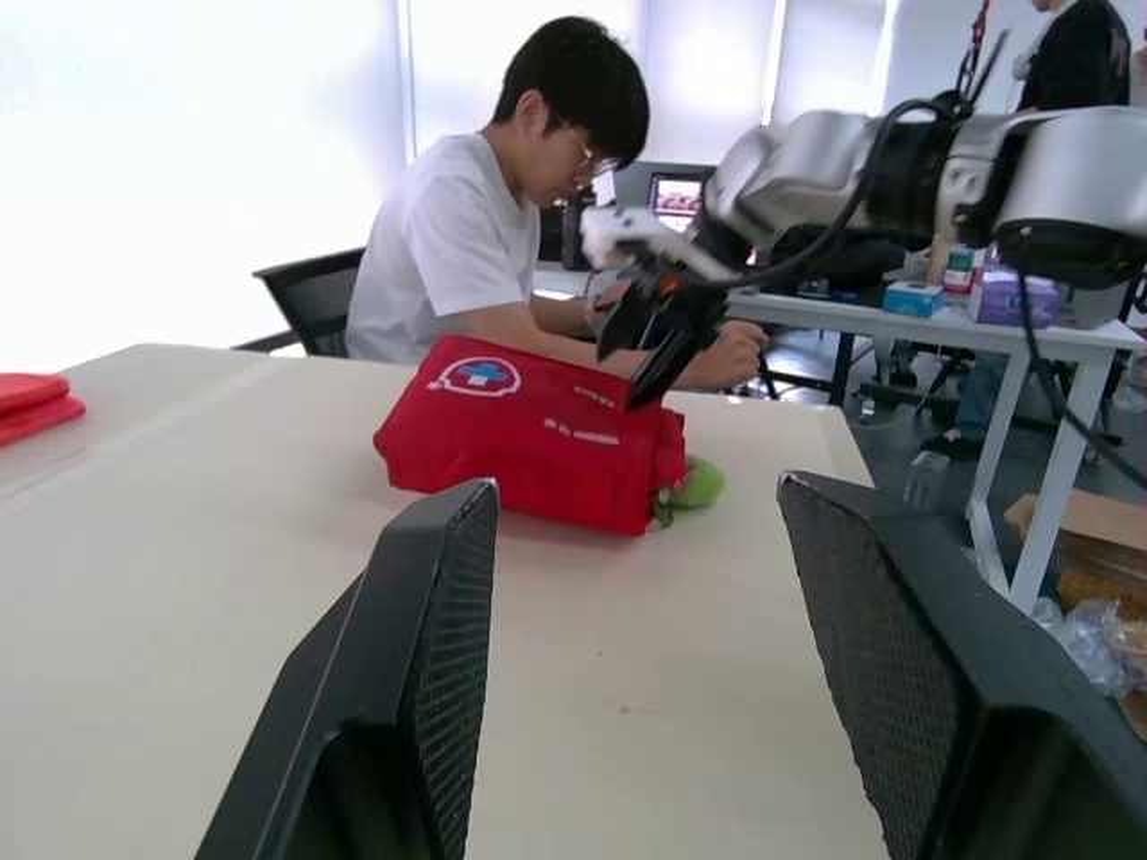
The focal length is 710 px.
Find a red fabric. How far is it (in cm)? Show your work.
Position in the image: (540, 425)
Edge pixels: (396, 405), (684, 464)
Size in the image = sqrt((684 - 396)^2 + (464 - 405)^2) = 294 px
True size ≈ 18.8 cm
Depth = focal length * true size / size in the image = 710 * 18.8 / 294 = 45.4 cm
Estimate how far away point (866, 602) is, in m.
0.07
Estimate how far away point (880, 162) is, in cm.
35.7
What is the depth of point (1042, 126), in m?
0.32
